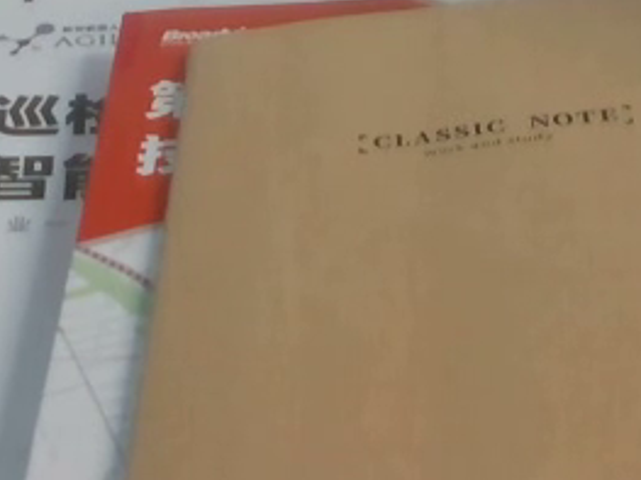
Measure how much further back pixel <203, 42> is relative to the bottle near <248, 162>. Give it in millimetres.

This image doesn't seem to have a bottle in it.

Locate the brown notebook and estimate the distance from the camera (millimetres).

<530, 410>, 269 mm

